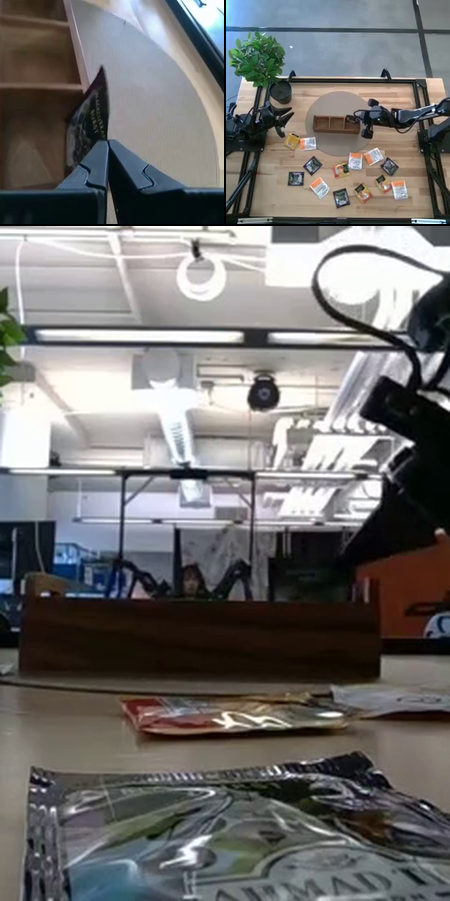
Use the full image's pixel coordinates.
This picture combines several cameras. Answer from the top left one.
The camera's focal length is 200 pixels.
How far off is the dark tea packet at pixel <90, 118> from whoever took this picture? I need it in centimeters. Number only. 12.7
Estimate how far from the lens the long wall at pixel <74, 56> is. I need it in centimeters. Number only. 19.1
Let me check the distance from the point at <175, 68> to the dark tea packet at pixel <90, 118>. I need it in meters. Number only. 0.227
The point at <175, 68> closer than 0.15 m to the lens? no
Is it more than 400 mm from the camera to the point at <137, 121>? no
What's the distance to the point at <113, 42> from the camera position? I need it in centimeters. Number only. 28.9
